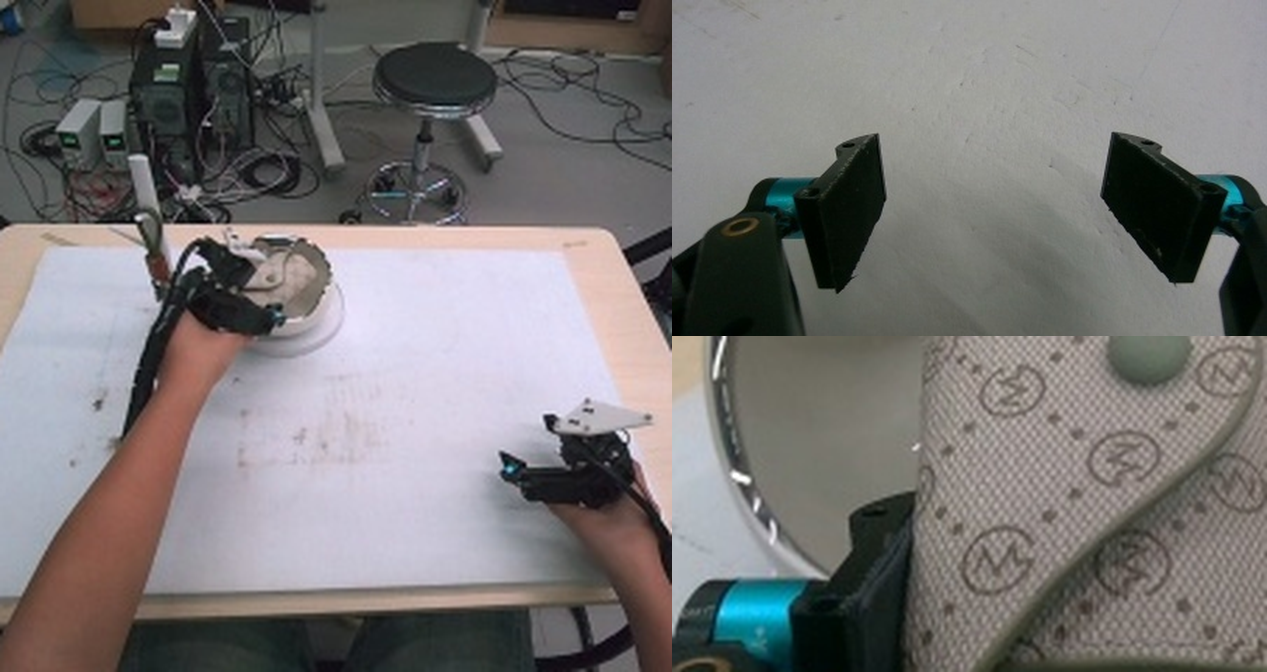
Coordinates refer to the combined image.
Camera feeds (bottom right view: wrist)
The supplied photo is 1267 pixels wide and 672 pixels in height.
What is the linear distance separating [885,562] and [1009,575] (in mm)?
15

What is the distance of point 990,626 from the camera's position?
3.08 inches

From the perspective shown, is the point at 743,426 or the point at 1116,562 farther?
the point at 743,426

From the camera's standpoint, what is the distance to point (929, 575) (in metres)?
0.085

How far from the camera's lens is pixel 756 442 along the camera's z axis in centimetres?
12.8

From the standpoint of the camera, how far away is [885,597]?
81 mm

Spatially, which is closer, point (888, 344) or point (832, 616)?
point (832, 616)

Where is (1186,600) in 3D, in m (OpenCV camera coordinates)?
(0.025, 0.011, 0.077)

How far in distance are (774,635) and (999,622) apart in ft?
0.089

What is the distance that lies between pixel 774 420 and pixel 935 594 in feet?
0.225

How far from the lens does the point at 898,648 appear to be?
3.32 inches

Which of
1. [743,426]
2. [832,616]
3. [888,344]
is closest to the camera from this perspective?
[832,616]

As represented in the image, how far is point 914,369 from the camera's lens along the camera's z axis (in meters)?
0.187

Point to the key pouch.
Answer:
(1106,457)

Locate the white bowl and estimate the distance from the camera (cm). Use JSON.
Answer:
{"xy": [832, 394], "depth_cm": 16.7}

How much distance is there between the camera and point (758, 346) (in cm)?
13.2

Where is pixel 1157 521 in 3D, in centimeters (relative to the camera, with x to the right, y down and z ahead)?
(2.3, 0.2, 8.1)

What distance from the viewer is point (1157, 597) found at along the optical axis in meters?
0.078

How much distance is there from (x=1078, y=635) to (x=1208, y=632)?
0.015m
